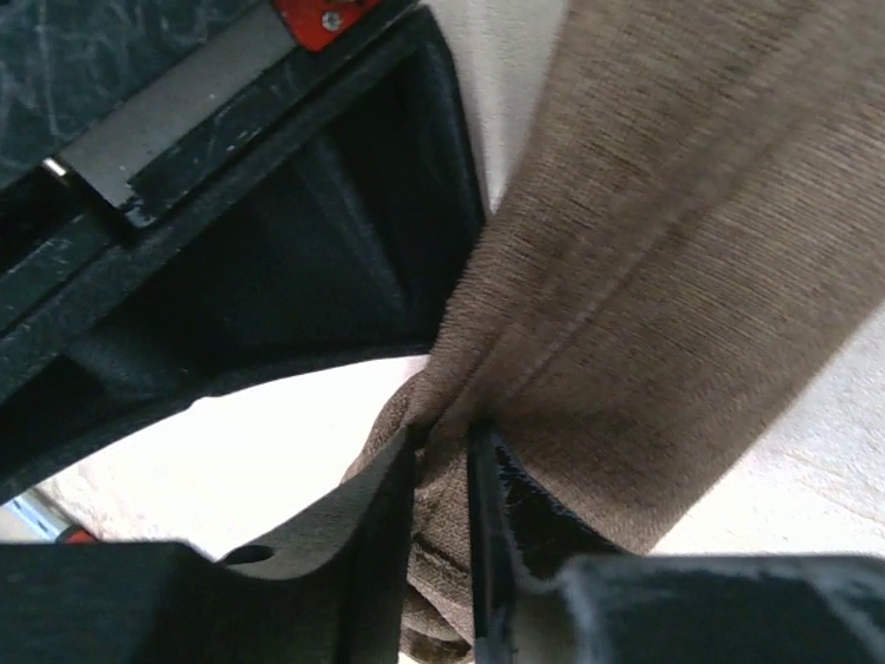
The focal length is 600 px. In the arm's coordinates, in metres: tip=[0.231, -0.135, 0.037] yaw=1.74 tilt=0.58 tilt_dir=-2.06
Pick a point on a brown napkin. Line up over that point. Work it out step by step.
Brown napkin: at (770, 141)
Going straight down, the gripper lands at: (449, 438)
Error right in the picture ~ 0.057 m
Error up in the picture ~ 0.072 m
Picture right, in the arm's axes = (cos(yaw), sin(yaw)) = (cos(1.74), sin(1.74)) = (-0.168, 0.986)
Picture up, in the arm's axes = (-sin(yaw), cos(yaw)) = (-0.986, -0.168)
Move = error right * picture right + error up * picture up = 0.057 * (-0.168, 0.986) + 0.072 * (-0.986, -0.168) = (-0.081, 0.044) m
Goal = tip + move = (0.231, -0.135) + (-0.081, 0.044) = (0.150, -0.091) m
Length of the move = sqrt((-0.081)**2 + 0.044**2) = 0.092 m
Lined up before moving (within 0.02 m)? 0.092 >= 0.02, so no
